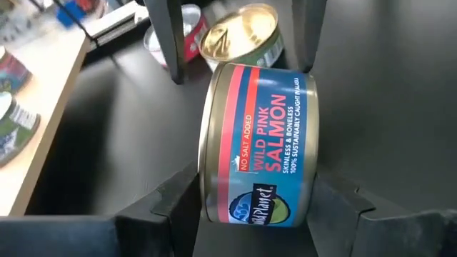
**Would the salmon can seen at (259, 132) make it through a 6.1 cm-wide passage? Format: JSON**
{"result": true}

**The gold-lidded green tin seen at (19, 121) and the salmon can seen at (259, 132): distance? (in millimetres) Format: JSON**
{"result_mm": 282}

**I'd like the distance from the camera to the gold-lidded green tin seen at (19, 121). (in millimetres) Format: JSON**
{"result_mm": 241}

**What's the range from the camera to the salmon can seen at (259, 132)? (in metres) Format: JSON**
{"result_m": 0.082}

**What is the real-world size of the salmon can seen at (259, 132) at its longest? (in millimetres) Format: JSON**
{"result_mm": 64}

